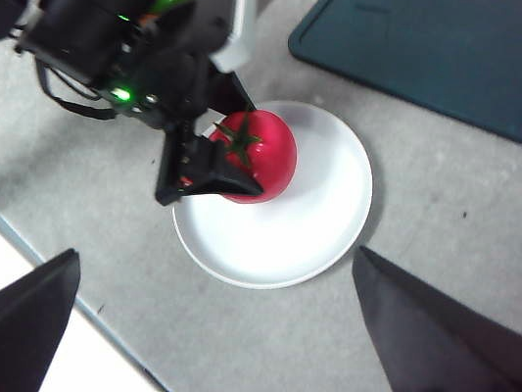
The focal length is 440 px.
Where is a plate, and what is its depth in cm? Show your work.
Location: (272, 244)
Opposite edges: (219, 278), (347, 126)
Span in the image = √((347 − 219)² + (278 − 126)²) = 199 px
Physical span ≈ 17.9 cm
Distance from the camera = focal length × physical span / span in the image = 440 × 17.9 / 199 = 39.6 cm
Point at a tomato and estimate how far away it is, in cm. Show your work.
Location: (260, 141)
Opposite edges: (245, 112), (267, 200)
Span in the image = √((267 − 245)² + (200 − 112)²) = 91 px
Physical span ≈ 7.6 cm
Distance from the camera = focal length × physical span / span in the image = 440 × 7.6 / 91 = 36.7 cm
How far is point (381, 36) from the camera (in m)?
0.46
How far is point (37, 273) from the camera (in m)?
0.10
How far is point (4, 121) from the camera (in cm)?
60.7
